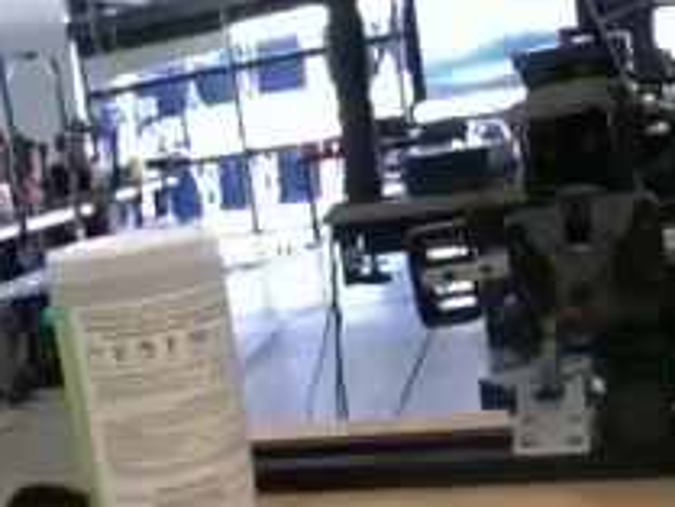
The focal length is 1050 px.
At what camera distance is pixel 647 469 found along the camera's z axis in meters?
0.72

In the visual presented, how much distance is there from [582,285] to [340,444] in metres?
0.33

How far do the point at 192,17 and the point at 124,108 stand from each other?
1.926ft

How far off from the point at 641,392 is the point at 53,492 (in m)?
0.41

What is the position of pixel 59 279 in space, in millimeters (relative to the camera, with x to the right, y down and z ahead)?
(-163, 14, 601)

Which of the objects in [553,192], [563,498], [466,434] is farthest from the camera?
[466,434]

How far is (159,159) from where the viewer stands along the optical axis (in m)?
5.37

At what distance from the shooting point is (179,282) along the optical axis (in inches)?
23.46

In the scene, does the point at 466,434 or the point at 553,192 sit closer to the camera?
the point at 553,192

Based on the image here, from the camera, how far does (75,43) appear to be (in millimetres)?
5573

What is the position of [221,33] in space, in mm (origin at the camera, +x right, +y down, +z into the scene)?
(-614, -1118, 5512)

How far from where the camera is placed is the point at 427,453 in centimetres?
77.1

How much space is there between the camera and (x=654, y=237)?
0.56 metres

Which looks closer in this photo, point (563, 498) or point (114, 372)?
point (114, 372)

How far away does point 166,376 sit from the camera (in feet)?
1.94

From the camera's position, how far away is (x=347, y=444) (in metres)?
0.81

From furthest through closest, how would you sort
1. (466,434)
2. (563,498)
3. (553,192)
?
(466,434) > (563,498) > (553,192)

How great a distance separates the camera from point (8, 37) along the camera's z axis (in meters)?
5.58

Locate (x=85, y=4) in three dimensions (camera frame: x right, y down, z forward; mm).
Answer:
(-1341, -1315, 5579)

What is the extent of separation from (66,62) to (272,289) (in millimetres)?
1669

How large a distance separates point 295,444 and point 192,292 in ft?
0.86

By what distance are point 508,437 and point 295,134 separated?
4651mm
